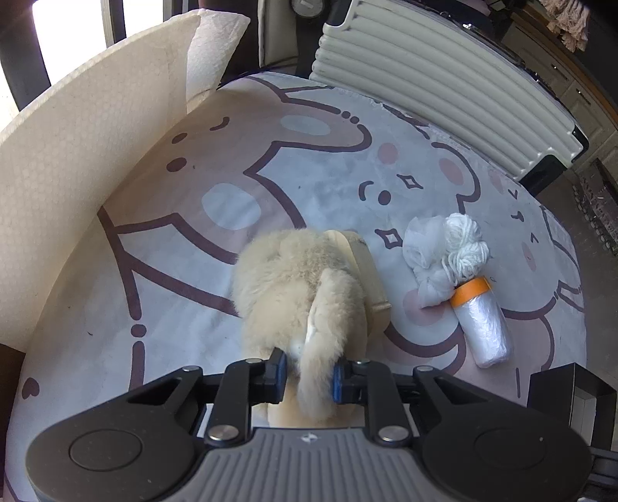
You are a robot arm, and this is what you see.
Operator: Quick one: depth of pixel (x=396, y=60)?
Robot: 31.8 cm
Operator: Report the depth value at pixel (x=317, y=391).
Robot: 12.4 cm
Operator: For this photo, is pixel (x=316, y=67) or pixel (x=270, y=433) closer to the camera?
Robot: pixel (x=270, y=433)
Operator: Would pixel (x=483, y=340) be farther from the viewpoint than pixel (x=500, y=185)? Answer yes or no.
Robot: no
